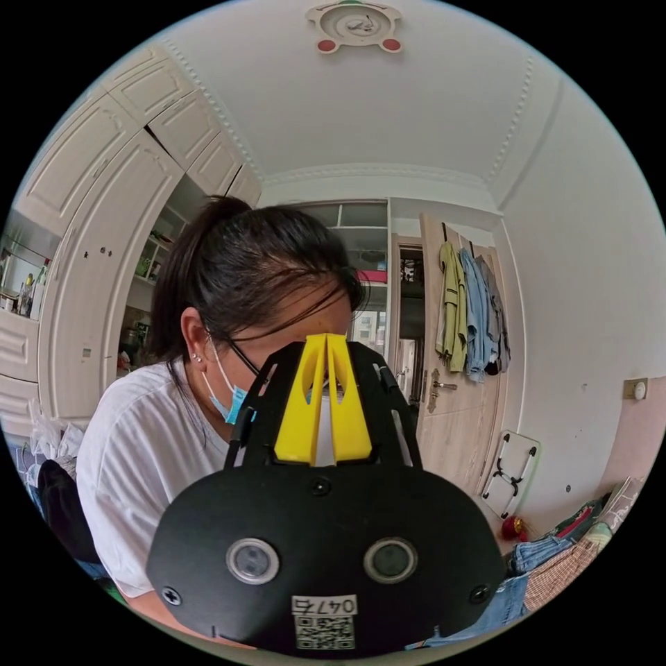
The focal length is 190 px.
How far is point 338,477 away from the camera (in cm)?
4.7
